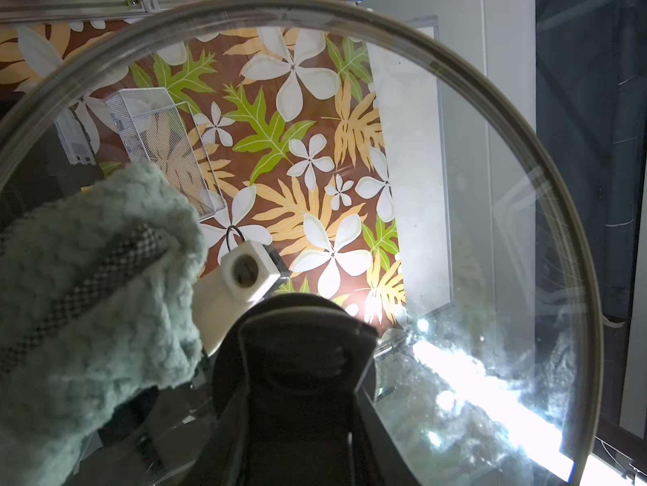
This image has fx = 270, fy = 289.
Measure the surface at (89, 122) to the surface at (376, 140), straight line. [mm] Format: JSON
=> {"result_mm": 741}
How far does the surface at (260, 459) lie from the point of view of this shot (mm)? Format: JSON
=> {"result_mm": 74}
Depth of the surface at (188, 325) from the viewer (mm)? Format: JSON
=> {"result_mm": 109}
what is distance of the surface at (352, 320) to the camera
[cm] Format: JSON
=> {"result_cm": 7.0}
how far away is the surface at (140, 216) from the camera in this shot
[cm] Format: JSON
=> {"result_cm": 10.4}
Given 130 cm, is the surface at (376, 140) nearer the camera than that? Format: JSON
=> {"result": true}
